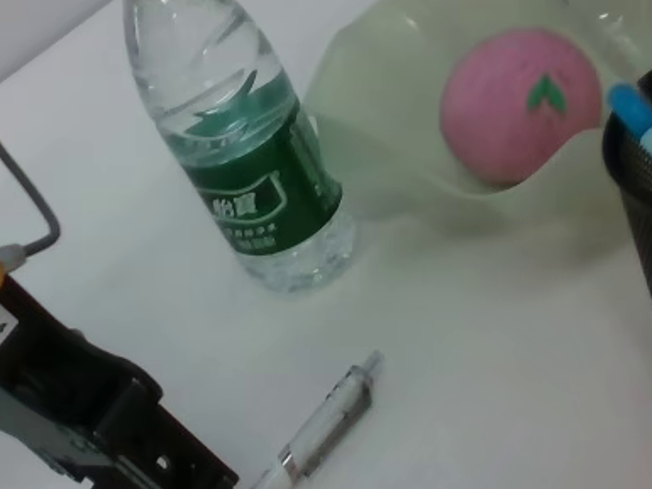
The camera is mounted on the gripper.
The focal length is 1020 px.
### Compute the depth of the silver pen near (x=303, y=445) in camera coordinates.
38.9 centimeters.

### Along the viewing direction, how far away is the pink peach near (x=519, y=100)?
43.1 centimeters.

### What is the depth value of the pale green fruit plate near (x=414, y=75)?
52.1 centimeters.

